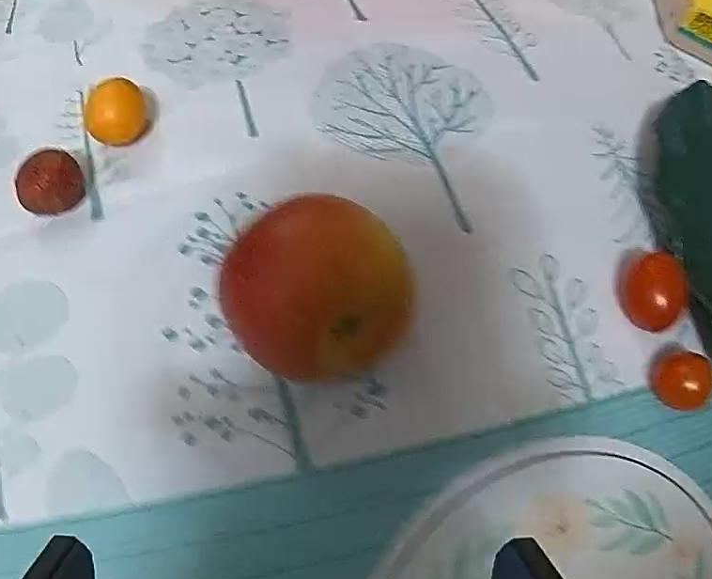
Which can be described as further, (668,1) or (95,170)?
(668,1)

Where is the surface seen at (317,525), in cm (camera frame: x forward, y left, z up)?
(20.6, 1.3, -8.9)

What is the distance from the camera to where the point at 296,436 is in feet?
0.721

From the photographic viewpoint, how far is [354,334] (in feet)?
0.653

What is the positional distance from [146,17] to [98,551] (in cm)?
30.4

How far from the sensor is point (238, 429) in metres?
0.218

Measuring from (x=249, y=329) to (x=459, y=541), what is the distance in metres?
0.116

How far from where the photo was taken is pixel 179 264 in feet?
0.807

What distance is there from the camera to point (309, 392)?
0.228 m

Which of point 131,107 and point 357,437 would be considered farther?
point 131,107

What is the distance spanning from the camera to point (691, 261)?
0.827 feet

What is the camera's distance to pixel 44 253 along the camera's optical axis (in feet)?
0.796

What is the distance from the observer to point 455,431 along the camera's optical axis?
0.747 ft

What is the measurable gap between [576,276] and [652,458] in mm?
92

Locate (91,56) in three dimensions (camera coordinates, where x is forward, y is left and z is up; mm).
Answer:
(300, 150, 145)

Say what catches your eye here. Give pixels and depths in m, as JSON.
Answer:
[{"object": "dark green plate", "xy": [704, 150], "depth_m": 0.306}, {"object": "red-yellow apple", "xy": [316, 287], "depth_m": 0.183}, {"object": "dark red fruit", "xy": [51, 180], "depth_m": 0.232}]

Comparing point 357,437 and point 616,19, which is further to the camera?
point 616,19

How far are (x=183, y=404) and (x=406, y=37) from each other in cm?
24.5
